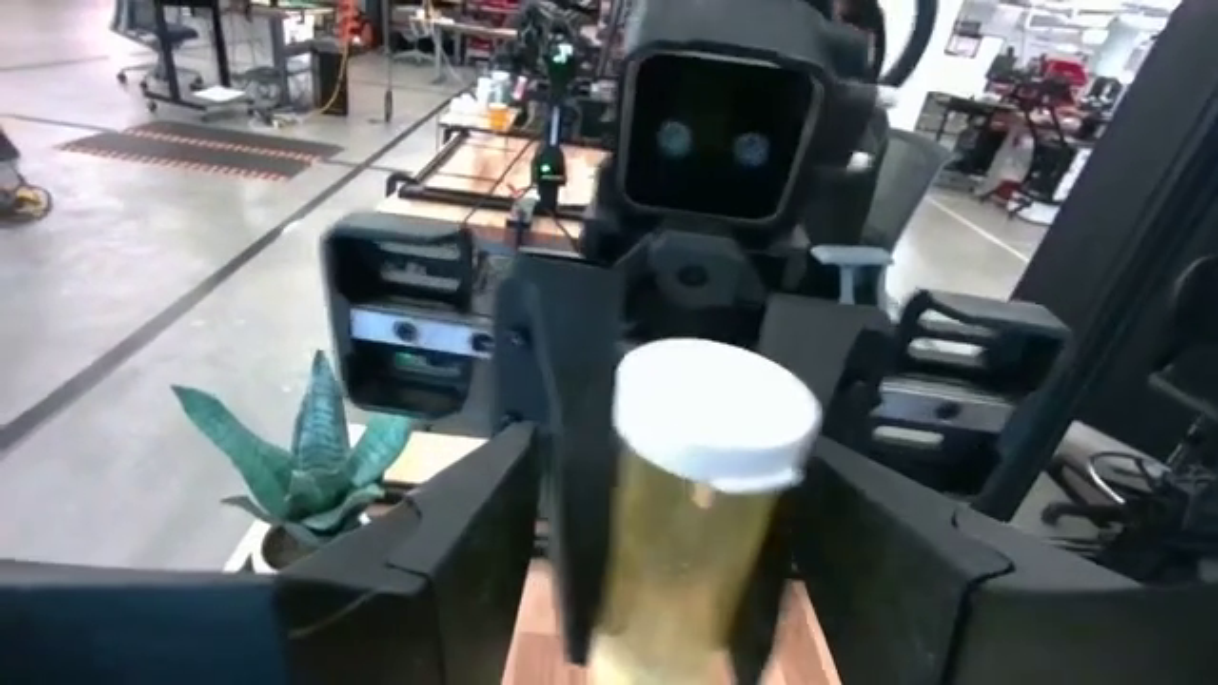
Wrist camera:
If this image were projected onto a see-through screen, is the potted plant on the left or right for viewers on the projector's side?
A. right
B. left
B
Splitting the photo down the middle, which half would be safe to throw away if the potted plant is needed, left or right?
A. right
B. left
A
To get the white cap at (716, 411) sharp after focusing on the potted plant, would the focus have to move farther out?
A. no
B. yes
A
